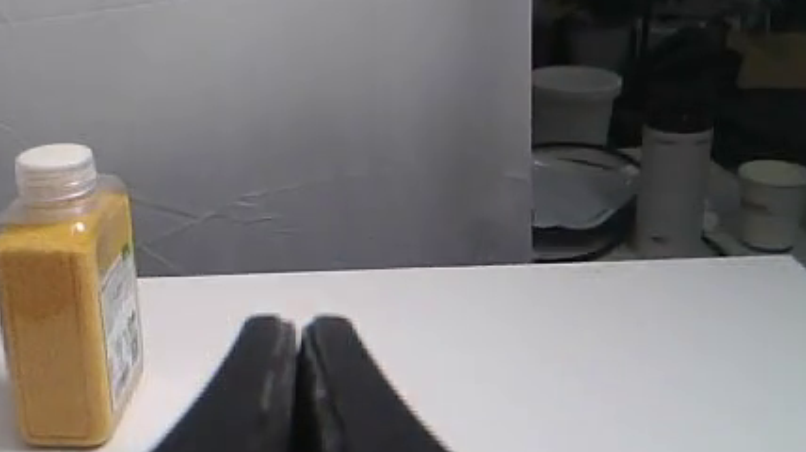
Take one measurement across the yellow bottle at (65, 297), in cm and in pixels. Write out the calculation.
Physical size ≈ 16.6 cm
Edges: (52, 146), (79, 449)
Apparent size = √((79 - 52)² + (449 - 146)²) = 304 px
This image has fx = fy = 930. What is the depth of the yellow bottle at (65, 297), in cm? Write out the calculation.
Depth = focal length · physical size / apparent size = 930 · 16.6 / 304 = 50.8 cm
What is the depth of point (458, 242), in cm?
94.4
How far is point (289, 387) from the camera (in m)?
0.10
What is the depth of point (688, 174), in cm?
101.9
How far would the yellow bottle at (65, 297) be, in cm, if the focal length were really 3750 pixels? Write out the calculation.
Depth = focal length · physical size / apparent size = 3750 · 16.6 / 304 = 204.8 cm
